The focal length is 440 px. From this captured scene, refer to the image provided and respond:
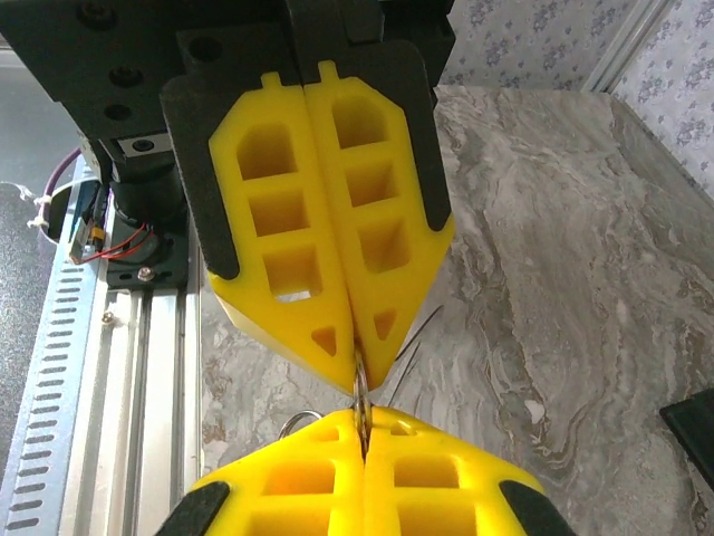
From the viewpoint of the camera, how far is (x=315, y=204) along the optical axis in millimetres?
84

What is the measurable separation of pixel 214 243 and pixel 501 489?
0.06 m

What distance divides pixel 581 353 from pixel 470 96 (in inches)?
17.50

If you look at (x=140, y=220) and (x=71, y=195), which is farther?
(x=71, y=195)

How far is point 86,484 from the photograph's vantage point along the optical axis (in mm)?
307

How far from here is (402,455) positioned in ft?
0.24

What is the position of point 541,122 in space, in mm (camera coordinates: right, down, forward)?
(291, -232, 687)

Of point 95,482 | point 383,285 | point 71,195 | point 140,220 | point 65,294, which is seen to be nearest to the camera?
point 383,285

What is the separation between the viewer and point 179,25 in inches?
3.34

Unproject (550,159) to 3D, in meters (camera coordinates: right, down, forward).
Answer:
(0.281, -0.160, 0.634)

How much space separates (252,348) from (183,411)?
0.245ft

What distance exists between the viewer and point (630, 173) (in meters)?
0.65

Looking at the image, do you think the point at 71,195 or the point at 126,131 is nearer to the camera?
the point at 126,131

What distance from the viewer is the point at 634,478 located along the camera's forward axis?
375 mm

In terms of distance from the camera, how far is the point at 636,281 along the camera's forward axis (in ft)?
1.69

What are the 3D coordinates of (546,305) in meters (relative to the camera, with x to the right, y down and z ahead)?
(0.204, 0.040, 0.472)

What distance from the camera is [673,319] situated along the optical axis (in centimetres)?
49.0

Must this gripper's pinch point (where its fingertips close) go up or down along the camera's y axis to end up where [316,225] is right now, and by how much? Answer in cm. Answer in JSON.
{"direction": "up", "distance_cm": 4.4}

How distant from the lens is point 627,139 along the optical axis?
70.5cm

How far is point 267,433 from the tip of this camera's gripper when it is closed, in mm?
281

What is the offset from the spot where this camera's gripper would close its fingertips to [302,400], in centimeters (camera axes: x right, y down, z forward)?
(-4.8, 7.6, 27.4)

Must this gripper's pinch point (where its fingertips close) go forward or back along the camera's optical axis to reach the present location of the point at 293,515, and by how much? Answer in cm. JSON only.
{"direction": "back", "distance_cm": 3.4}

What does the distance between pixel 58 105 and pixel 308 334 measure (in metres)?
0.60

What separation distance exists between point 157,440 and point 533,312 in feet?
1.23

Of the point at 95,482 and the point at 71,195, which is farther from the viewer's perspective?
the point at 71,195

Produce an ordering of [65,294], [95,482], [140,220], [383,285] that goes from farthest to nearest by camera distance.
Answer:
[140,220]
[65,294]
[95,482]
[383,285]

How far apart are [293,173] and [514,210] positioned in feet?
1.70
